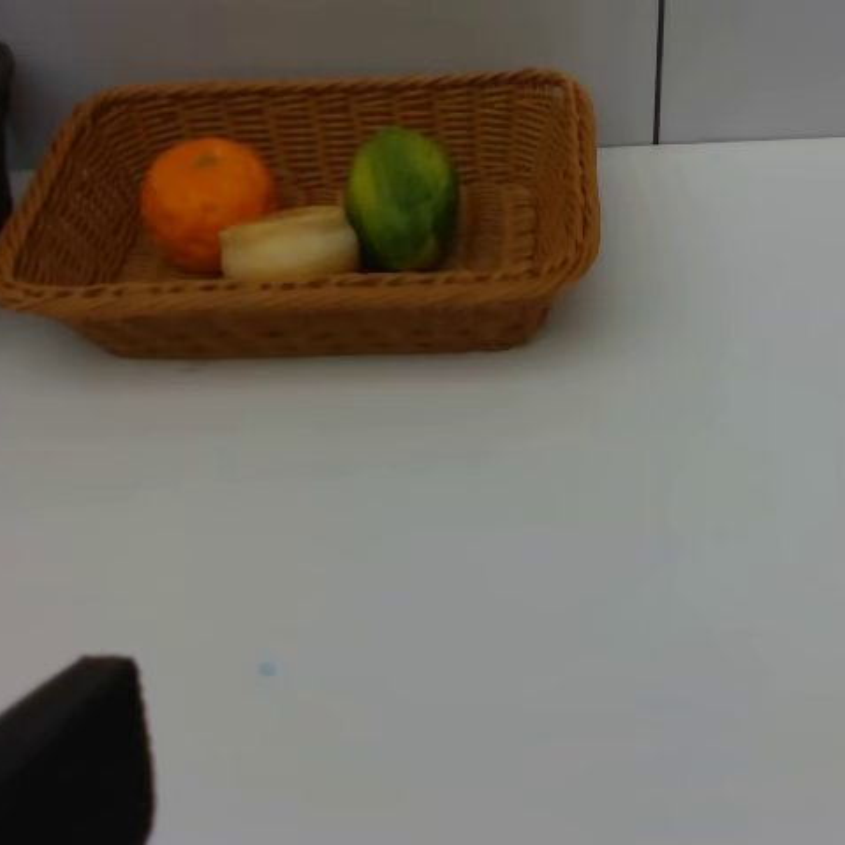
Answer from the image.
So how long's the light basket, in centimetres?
about 30.1cm
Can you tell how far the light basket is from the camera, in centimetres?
about 52.6cm
